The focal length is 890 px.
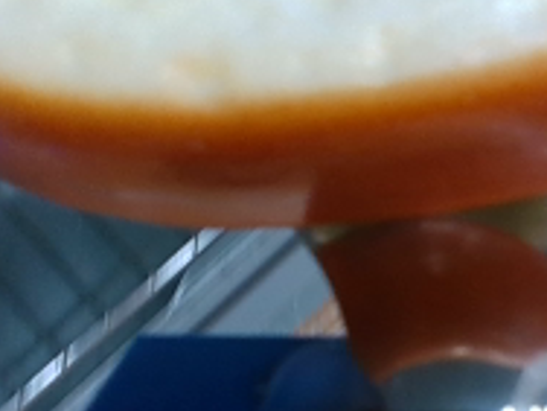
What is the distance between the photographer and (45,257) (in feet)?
0.96

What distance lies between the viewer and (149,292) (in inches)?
11.15

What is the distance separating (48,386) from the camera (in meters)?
0.28

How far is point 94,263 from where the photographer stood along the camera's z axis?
0.29 meters

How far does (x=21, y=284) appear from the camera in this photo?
293mm

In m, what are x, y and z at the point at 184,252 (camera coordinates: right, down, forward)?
(-0.028, 0.015, 0.285)

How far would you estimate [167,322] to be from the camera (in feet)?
1.06

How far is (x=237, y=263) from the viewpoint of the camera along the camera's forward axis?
32.7cm

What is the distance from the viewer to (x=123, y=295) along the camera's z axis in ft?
0.93

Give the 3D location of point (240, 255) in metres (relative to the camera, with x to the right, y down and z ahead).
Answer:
(-0.012, 0.018, 0.326)

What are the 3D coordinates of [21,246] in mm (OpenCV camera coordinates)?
(-80, 13, 296)

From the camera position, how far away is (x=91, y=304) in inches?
11.24
